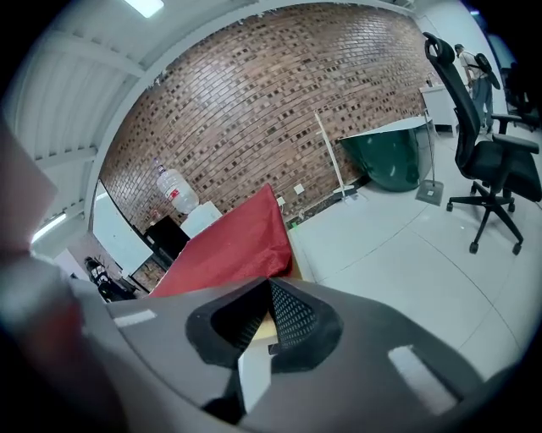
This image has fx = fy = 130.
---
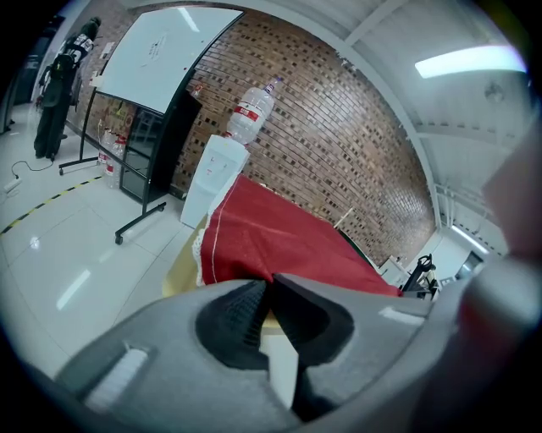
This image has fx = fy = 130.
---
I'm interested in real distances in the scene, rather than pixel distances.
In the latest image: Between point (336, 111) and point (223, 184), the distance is 1.39m.
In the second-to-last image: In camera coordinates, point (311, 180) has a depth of 1.35m.
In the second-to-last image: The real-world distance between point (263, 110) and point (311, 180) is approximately 0.88m.
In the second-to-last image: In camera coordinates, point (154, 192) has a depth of 1.29m.
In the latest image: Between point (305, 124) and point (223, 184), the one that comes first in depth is point (223, 184).
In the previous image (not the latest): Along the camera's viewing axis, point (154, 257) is 1.21m out.
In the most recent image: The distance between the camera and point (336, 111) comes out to 1.07m.
